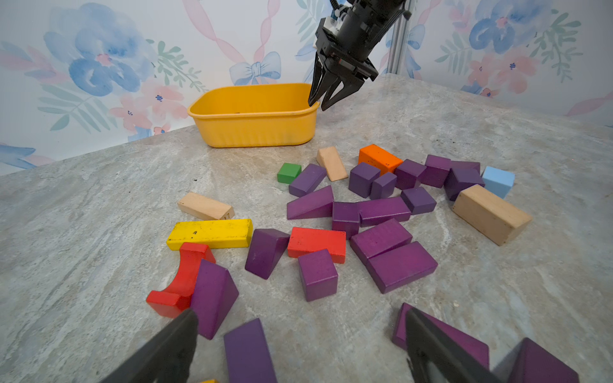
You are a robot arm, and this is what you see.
Find the yellow bar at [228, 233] in the camera frame (x right, y down, z forward) and report its coordinates in mm.
Answer: -82, 41, 241
